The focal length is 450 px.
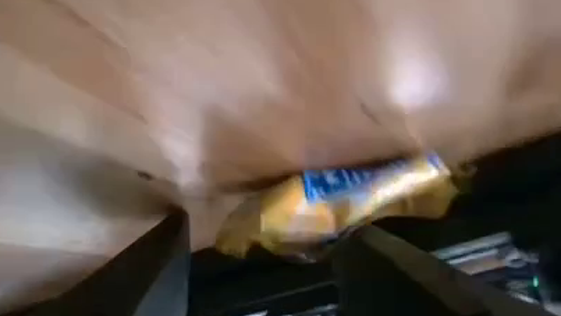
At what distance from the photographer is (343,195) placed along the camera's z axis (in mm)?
101

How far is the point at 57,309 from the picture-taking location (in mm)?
59

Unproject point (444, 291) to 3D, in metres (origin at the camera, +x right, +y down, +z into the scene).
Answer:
(0.024, 0.020, 0.070)

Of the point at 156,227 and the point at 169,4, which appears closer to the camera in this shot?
the point at 169,4

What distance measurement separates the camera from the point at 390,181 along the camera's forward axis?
105 mm

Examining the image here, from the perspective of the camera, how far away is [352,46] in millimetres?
65

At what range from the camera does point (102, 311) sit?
59 mm

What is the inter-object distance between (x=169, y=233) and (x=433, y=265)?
0.050m

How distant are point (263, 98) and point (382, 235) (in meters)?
0.041

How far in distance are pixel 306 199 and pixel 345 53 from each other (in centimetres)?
4.0

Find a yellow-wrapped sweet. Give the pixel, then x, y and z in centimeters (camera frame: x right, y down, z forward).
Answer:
(341, 209), at (1.3, 1.1, 10.2)

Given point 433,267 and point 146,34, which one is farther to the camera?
point 433,267

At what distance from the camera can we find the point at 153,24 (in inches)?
1.95

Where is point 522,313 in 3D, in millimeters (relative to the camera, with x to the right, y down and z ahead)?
(32, 21, 65)

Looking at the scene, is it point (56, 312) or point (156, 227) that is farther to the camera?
point (156, 227)

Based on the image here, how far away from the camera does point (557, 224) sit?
0.403 feet

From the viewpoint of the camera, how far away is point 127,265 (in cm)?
7.4
